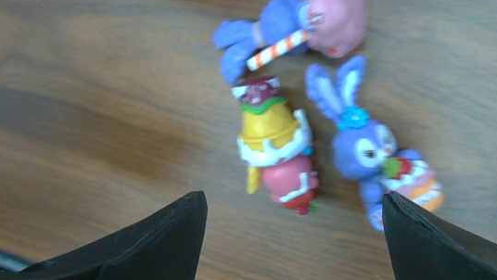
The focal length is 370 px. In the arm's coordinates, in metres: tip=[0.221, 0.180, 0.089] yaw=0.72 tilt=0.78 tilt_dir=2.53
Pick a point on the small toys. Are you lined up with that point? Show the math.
Small toys: at (274, 149)
Going straight down, the gripper lands at: (318, 173)
Gap right in the picture: about -0.019 m
Gap up in the picture: about 0.016 m
Picture right, in the arm's axes = (cos(yaw), sin(yaw)) = (cos(0.72), sin(0.72)) = (0.752, 0.659)
Picture up, in the arm's axes = (-sin(yaw), cos(yaw)) = (-0.659, 0.752)
Move = gap right * picture right + gap up * picture up = -0.019 * (0.752, 0.659) + 0.016 * (-0.659, 0.752) = (-0.025, 0.000) m
New position = tip + move = (0.221, 0.180) + (-0.025, 0.000) = (0.196, 0.180) m
Length of the move = sqrt((-0.025)^2 + 0.000^2) = 0.025 m
Lined up (within 0.02 m)? 0.025 >= 0.02, so no
